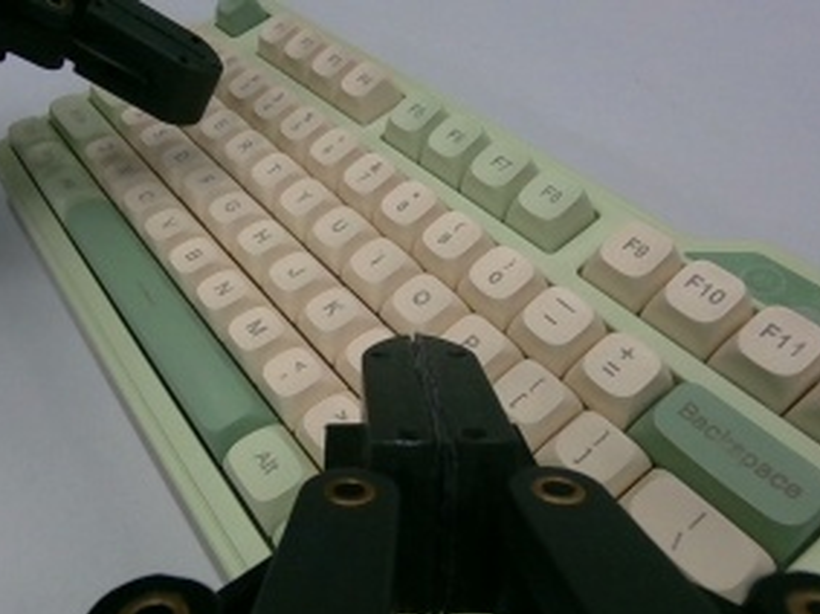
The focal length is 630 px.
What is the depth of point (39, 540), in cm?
17.3
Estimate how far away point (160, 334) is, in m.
0.17
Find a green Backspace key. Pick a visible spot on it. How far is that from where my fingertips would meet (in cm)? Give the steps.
Where the fingertips would meet: pixel (407, 383), depth ≈ 11.2 cm
Green Backspace key: pixel (740, 447), depth ≈ 12.3 cm
Ahead = object depth − fingertip depth = 12.3 − 11.2 = 1.1 cm
Right of the fingertips ≈ 6.7 cm
Down from the fingertips ≈ 1.3 cm
Straight-line distance = √(ahead² + right² + down²) = √(1.1² + 6.7² + 1.3²) = 6.9 cm
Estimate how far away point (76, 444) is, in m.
0.19
